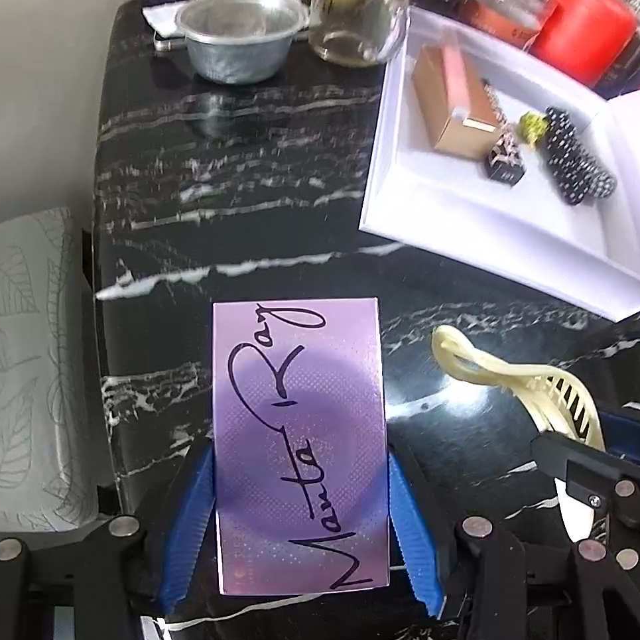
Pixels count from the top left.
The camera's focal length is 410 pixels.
**Toward the white box at pixel <472, 215>: must the purple box at pixel <299, 421> shift left or right in the frame?**
right

**Which vertical direction in the frame gets the purple box at pixel <299, 421> over to the white box at pixel <472, 215>?**
up

**does moving the white box at pixel <472, 215> to the purple box at pixel <299, 421> mean bringing it closer to the camera or farther from the camera?**
closer

**Does the purple box at pixel <299, 421> exceed the width that fits between gripper fingers opened to 3 centimeters?**
yes

